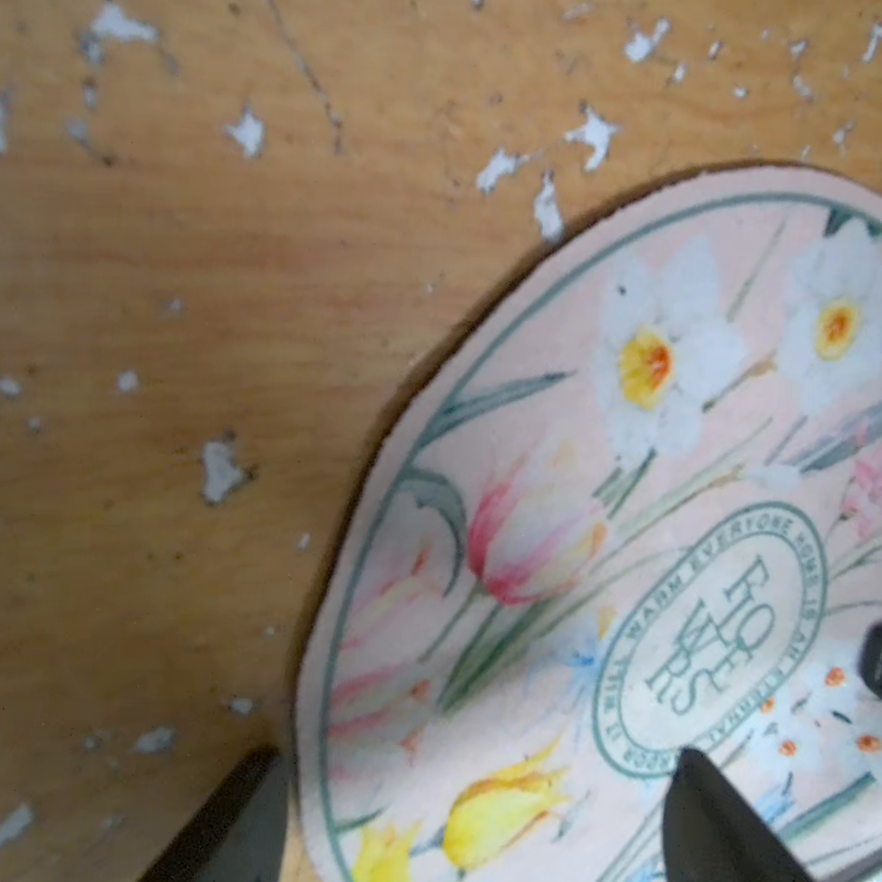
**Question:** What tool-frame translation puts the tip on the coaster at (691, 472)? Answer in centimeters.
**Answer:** right by 4.4 centimetres, up by 3.1 centimetres, forward by 3.3 centimetres

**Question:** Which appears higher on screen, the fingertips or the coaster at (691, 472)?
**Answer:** the coaster at (691, 472)

